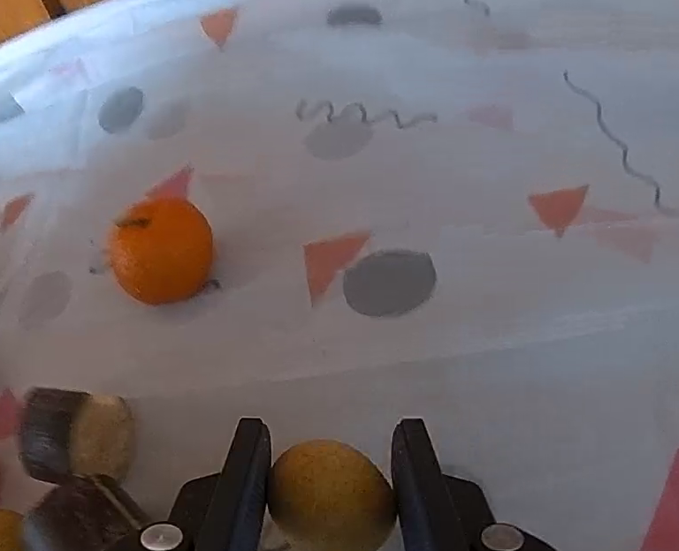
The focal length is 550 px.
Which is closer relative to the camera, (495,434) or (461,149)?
(495,434)

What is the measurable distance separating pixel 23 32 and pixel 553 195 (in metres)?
0.45

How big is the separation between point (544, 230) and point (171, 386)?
0.440 feet

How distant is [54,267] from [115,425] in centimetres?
11.0

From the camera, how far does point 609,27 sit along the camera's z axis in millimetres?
221

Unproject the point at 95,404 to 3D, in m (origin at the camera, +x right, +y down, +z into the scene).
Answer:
(-0.068, 0.036, 0.137)

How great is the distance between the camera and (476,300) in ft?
0.54

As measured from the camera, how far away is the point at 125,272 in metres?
0.17

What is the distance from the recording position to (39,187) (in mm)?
261

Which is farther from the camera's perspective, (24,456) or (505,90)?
(505,90)

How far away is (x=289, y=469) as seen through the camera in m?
0.11

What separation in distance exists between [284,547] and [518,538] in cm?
7.5

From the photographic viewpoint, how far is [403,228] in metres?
0.19

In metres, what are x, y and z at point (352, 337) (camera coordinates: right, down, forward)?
(0.004, 0.019, 0.165)

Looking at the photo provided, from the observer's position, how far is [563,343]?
0.15 m

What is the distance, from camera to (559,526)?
117 millimetres

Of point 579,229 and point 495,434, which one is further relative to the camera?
point 579,229

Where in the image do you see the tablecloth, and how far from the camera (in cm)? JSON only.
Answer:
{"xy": [607, 310], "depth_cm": 15.1}

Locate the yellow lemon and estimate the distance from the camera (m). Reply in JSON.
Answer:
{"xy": [333, 501], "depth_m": 0.100}
